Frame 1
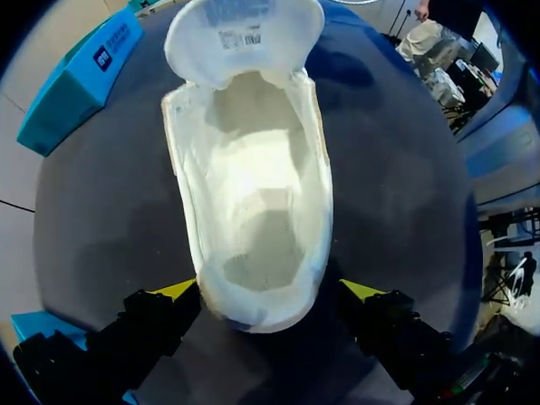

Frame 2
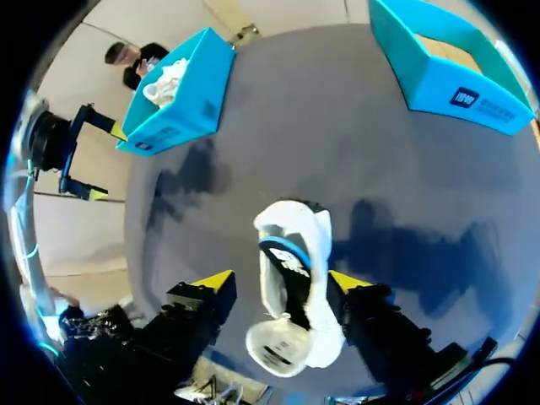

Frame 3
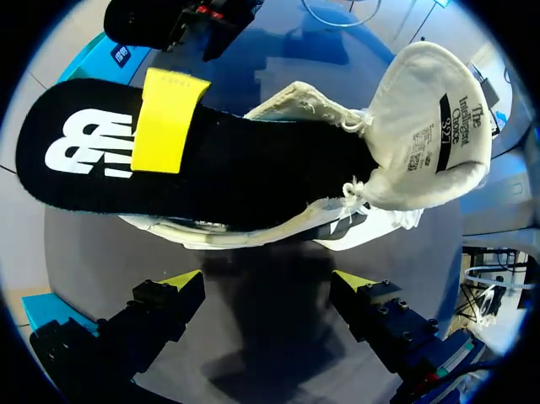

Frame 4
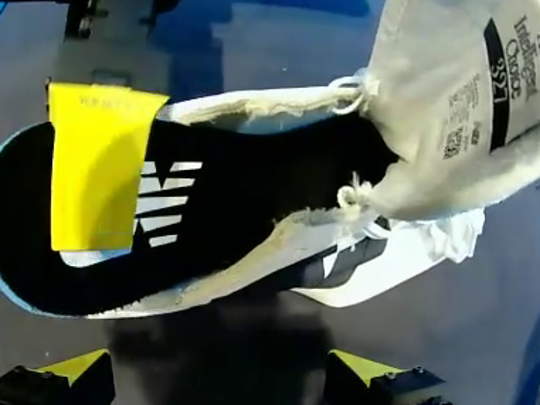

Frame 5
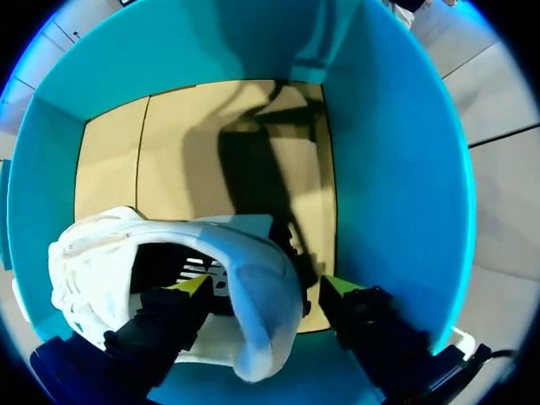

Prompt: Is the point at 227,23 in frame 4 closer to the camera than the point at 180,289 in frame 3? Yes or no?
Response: No

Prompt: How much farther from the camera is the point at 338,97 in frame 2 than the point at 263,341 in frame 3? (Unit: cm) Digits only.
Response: 11.6

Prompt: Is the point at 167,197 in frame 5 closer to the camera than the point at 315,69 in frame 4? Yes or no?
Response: Yes

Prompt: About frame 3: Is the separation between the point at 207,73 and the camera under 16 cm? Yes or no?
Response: No

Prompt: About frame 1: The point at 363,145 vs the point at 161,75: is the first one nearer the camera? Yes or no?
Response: Yes

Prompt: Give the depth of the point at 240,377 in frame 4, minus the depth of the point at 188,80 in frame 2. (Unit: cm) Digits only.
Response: -9.9

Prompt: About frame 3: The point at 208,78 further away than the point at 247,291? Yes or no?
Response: Yes

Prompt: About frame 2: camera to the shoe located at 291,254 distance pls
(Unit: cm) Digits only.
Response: 19.0

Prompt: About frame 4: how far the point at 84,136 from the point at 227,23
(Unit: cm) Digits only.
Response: 23.2

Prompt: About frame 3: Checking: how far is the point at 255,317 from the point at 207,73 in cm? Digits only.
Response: 34.7

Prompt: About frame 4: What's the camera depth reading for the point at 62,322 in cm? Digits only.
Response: 14.6

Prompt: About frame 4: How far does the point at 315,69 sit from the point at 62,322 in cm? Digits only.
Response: 26.7

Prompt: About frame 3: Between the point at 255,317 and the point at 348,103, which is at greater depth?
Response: point at 348,103

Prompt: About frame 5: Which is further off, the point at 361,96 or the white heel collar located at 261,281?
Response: point at 361,96

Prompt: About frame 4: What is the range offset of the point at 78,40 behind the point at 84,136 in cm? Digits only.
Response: 15.2

